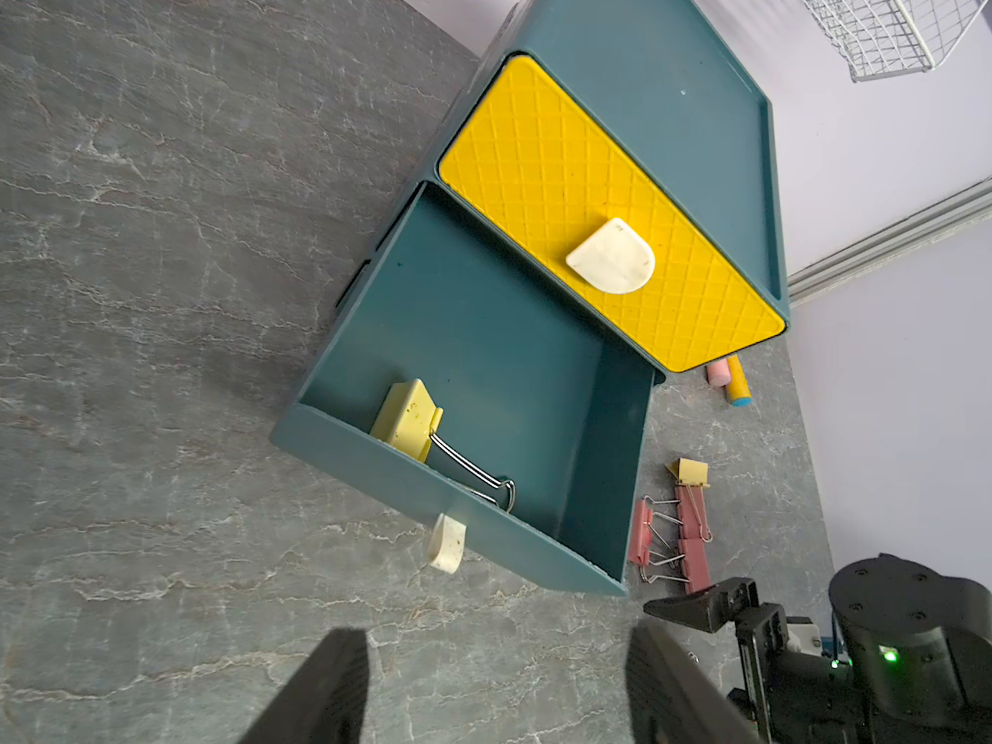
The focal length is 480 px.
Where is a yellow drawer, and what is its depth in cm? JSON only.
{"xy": [534, 163], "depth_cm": 21.1}
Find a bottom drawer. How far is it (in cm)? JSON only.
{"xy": [452, 318], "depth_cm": 30.4}
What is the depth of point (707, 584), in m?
0.466
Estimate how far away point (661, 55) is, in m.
0.256
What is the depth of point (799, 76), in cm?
58.1
